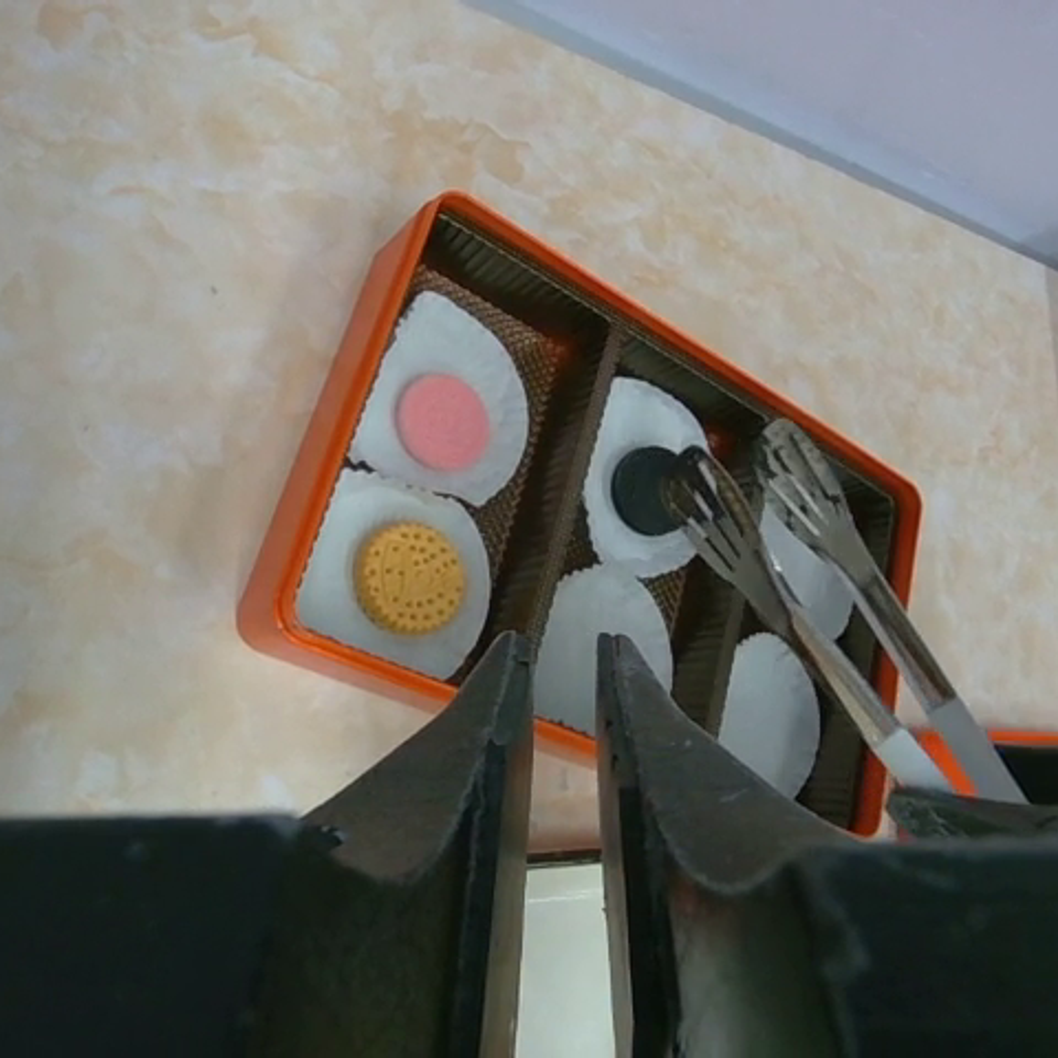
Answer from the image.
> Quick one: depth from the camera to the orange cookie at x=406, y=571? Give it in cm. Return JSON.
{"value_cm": 40}
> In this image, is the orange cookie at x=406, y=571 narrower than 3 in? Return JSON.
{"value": true}
